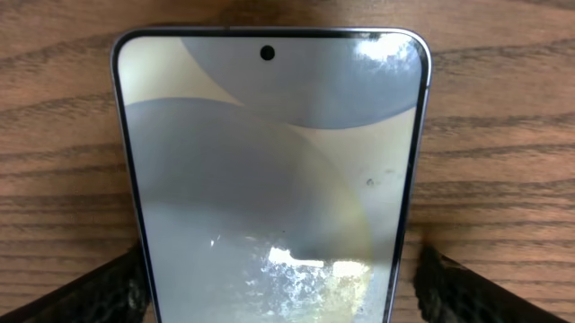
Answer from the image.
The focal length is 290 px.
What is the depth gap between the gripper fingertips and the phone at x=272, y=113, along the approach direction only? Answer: 0.8 cm
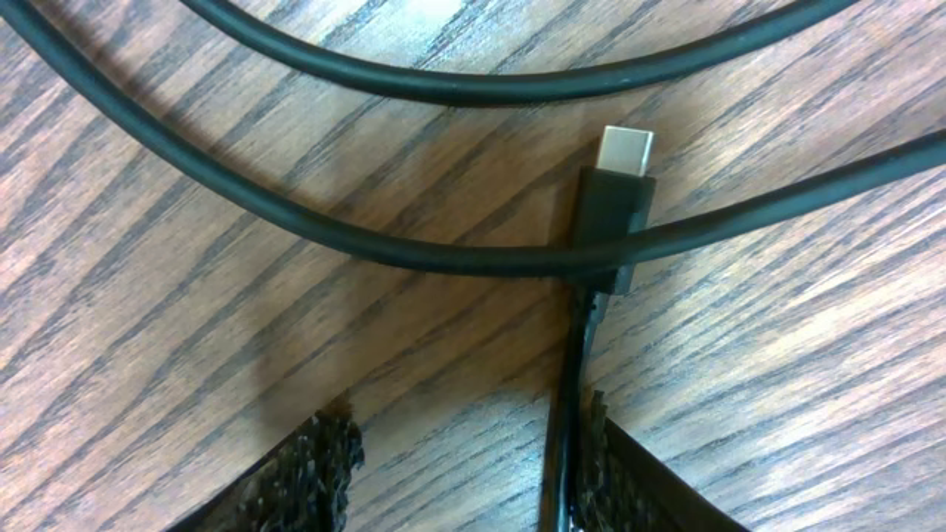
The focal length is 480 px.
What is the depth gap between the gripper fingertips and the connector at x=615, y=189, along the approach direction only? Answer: 0.6 cm
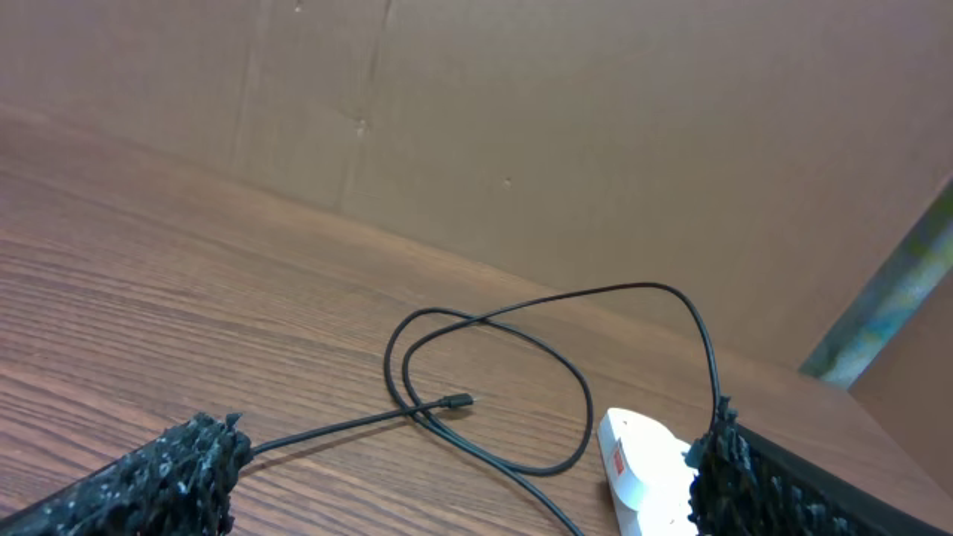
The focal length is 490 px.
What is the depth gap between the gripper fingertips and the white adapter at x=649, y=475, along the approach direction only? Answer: 15.4 cm
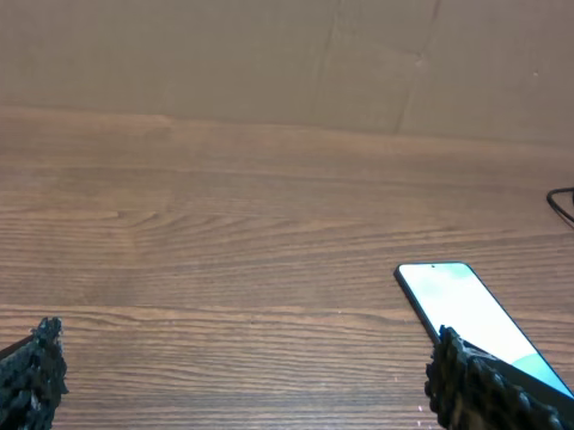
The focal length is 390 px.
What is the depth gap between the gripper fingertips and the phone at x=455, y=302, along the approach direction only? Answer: 19.3 cm
